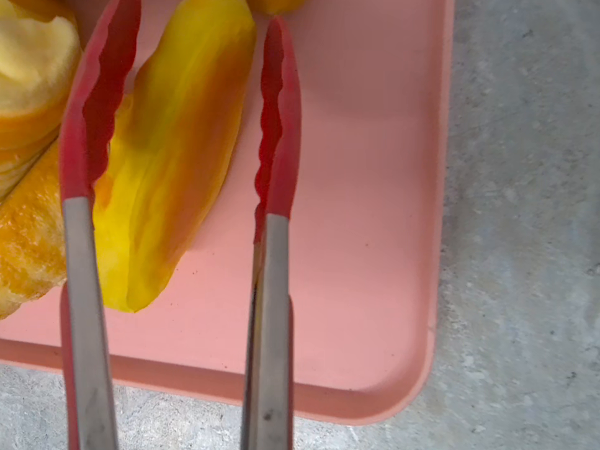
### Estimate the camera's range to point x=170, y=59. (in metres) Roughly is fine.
about 0.15 meters

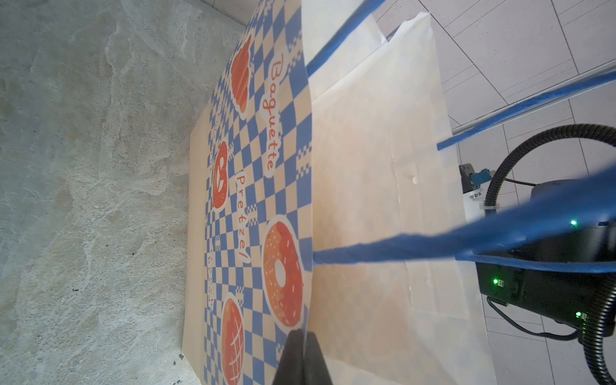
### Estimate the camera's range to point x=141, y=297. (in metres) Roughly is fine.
about 0.26 meters

